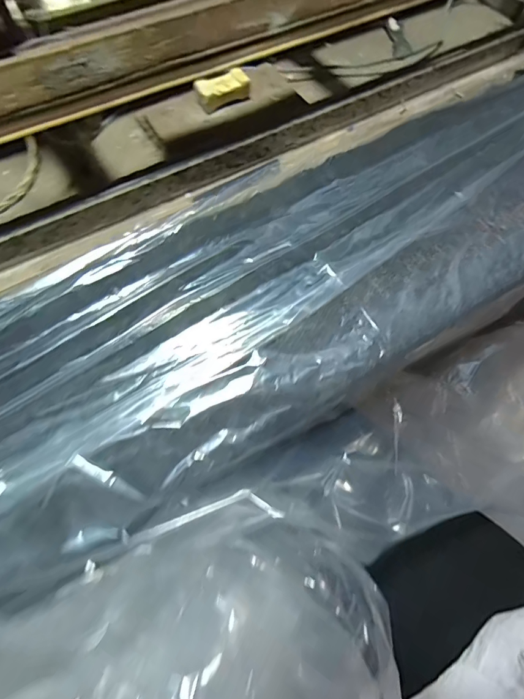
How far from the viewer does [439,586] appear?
1.303 feet

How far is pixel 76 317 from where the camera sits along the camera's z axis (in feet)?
0.946

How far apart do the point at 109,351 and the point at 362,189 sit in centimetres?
26.1

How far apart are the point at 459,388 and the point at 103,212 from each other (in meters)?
0.351

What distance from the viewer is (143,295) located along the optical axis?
304 mm

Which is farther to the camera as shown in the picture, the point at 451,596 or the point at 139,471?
the point at 451,596

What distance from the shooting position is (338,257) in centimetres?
33.3

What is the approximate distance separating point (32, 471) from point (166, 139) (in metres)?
0.298

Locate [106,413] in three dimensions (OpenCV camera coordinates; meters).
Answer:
(-0.106, 0.044, 0.272)

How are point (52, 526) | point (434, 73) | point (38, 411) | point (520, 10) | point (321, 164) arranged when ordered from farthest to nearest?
point (520, 10) > point (434, 73) > point (321, 164) > point (38, 411) > point (52, 526)

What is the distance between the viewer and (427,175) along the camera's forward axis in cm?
37.0

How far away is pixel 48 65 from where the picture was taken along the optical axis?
0.241 metres

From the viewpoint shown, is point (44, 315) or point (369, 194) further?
point (369, 194)

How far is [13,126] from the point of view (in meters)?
0.252

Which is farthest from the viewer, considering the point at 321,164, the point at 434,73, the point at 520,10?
the point at 520,10

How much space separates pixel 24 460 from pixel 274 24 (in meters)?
0.353

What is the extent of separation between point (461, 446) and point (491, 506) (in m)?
0.108

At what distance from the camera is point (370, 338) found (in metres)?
0.305

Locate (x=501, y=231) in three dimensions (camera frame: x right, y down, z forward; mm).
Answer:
(212, -105, 352)

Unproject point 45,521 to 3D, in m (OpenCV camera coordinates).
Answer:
(-0.132, 0.105, 0.242)

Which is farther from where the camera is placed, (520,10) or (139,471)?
(520,10)

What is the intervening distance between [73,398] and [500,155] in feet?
1.438

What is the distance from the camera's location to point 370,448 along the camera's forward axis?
39.4cm
